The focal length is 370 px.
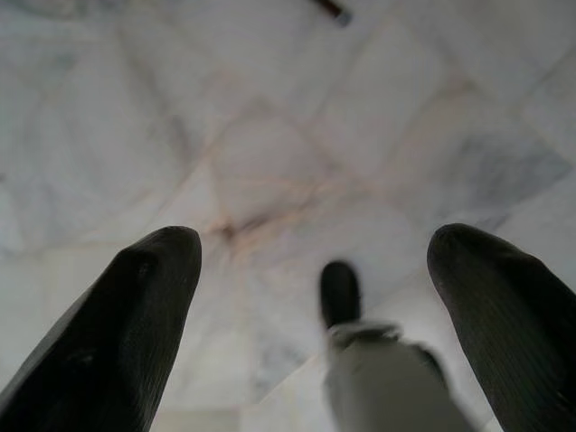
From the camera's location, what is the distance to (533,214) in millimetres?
612

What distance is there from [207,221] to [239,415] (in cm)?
34.5

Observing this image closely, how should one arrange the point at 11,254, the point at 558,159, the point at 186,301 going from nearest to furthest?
the point at 186,301
the point at 558,159
the point at 11,254

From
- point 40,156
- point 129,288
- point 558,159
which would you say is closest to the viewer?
point 129,288

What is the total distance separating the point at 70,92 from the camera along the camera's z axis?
0.82 m

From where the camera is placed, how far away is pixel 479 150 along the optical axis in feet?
2.05

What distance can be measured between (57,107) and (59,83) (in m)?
0.06

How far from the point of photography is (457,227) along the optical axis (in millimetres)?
95

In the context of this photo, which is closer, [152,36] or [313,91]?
[313,91]

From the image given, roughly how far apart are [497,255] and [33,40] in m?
1.09

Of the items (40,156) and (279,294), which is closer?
(279,294)

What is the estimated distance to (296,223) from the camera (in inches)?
25.36

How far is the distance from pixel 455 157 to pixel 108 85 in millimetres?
709

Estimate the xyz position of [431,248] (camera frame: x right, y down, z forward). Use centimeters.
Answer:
(4.0, 0.9, 10.1)

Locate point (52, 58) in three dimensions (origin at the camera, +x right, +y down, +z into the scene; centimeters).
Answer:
(-53.7, -36.1, 84.3)

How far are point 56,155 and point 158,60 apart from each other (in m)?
0.30

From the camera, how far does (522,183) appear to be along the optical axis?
0.61 m

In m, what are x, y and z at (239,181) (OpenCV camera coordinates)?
(-0.086, -0.062, 0.655)

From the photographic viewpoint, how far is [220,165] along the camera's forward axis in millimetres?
660

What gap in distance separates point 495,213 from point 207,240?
498 mm

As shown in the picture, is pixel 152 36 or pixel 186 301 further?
pixel 152 36

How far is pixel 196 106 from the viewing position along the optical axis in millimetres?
687

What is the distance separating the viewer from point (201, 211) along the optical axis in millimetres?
660
